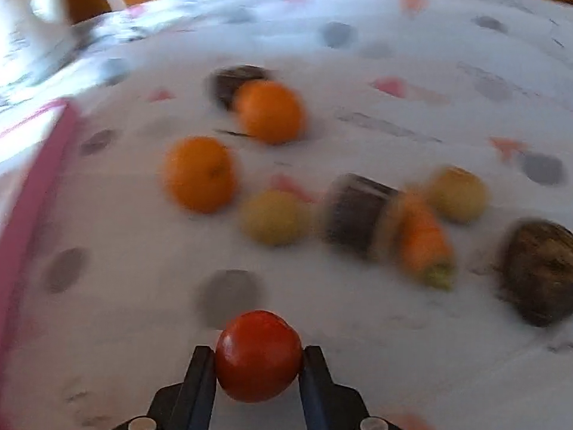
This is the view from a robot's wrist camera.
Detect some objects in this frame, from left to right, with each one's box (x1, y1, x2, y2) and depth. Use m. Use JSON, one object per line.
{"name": "dark brown mushroom", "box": [209, 65, 271, 111], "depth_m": 0.230}
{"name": "small black cylinder", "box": [324, 174, 399, 260], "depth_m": 0.138}
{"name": "orange carrot", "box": [399, 192, 455, 290], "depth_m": 0.131}

